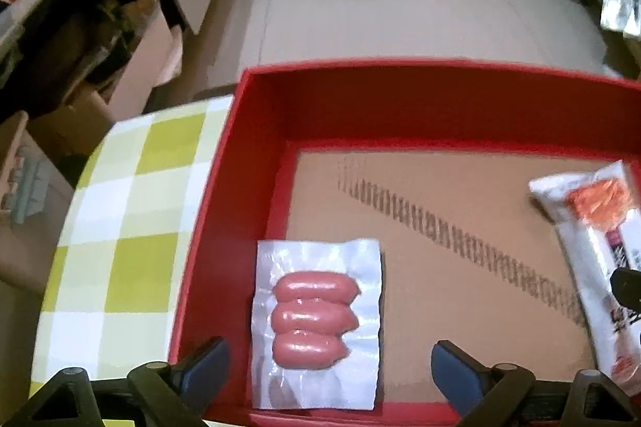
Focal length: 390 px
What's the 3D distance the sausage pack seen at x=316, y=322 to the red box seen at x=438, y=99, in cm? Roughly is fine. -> 15 centimeters
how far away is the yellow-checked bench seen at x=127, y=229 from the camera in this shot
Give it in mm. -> 256 millimeters
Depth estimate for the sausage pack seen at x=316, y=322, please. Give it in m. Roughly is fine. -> 0.19 meters
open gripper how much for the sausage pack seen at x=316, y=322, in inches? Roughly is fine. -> 3 inches
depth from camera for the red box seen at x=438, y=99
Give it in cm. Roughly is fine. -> 21 centimeters
